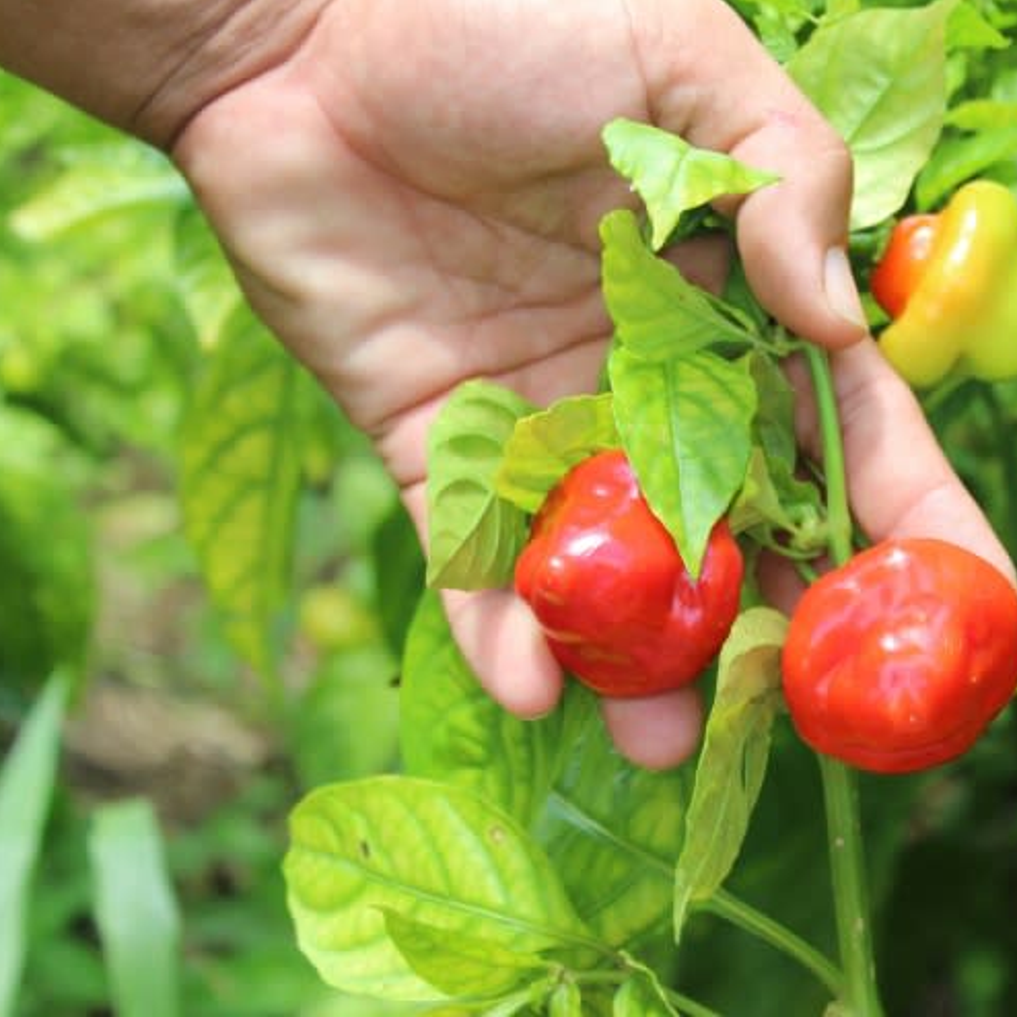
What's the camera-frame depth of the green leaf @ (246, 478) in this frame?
72.9 cm

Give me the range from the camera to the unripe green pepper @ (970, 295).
55.1 cm

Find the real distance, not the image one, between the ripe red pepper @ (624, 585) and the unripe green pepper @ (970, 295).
9.1 cm

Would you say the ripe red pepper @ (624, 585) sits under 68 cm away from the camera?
yes

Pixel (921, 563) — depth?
51.9 cm

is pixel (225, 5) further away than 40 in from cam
no

